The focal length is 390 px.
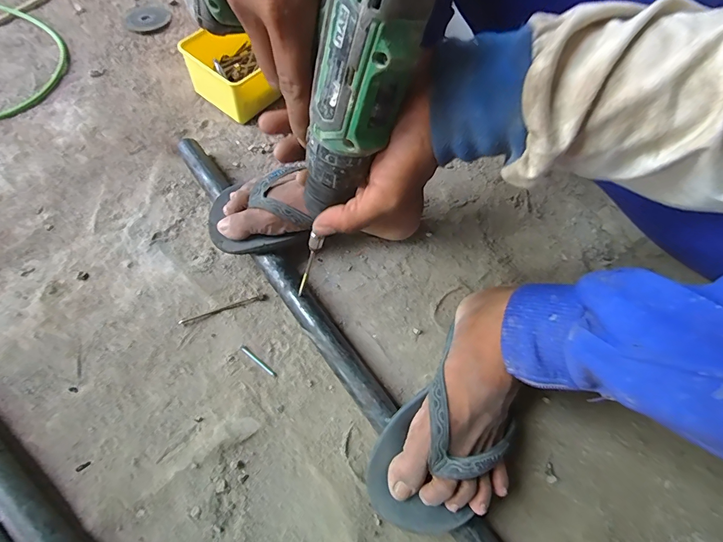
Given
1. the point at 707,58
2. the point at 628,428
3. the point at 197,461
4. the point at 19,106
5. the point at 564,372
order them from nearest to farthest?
the point at 707,58, the point at 564,372, the point at 197,461, the point at 628,428, the point at 19,106

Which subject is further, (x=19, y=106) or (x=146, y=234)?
(x=19, y=106)

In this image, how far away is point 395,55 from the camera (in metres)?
0.191

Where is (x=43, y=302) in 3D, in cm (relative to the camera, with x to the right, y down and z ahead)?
(-36.2, 3.6, 44.1)

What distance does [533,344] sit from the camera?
1.056 feet

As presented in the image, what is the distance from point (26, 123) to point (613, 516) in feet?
2.819

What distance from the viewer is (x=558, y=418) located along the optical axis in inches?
16.27

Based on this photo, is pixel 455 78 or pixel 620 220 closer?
pixel 455 78

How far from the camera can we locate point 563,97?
203mm

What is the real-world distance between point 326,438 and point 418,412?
0.104 meters

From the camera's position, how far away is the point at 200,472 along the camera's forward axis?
0.370 meters

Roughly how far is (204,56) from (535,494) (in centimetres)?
67.8

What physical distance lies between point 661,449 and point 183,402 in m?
0.499

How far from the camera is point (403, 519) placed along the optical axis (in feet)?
1.109

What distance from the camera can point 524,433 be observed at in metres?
0.410

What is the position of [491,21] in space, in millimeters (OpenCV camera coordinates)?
(96, -184, 285)

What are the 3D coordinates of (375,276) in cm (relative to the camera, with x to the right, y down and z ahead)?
(1.8, 0.7, 48.0)

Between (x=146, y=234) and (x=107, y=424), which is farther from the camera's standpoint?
(x=146, y=234)

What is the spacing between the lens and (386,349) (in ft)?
1.424

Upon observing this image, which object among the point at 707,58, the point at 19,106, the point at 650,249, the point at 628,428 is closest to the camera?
the point at 707,58

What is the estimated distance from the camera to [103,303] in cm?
44.9

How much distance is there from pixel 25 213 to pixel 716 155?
0.662 meters

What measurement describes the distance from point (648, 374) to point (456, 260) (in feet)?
0.898
